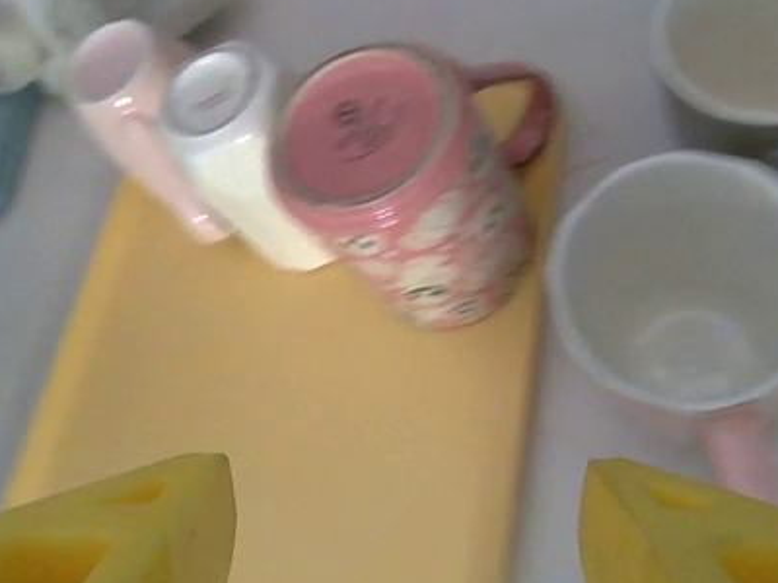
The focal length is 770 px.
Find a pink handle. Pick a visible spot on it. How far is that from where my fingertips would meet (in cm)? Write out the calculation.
Where the fingertips would meet: pixel (407, 490), depth ~ 9.4 cm
Pink handle: pixel (736, 440), depth ~ 21.7 cm
Ahead = object depth - fingertip depth = 21.7 - 9.4 = 12.3 cm
Right of the fingertips ~ 9.6 cm
Down from the fingertips ~ 3.0 cm
Distance = sqrt(ahead**2 + right**2 + down**2) = sqrt(12.3**2 + 9.6**2 + 3.0**2) = 15.9 cm
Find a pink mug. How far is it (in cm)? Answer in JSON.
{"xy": [125, 63], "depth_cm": 37.8}
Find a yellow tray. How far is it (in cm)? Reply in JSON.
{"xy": [368, 430], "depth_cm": 36.0}
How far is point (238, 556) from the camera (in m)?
0.356
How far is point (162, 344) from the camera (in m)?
0.424
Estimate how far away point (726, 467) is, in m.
0.218
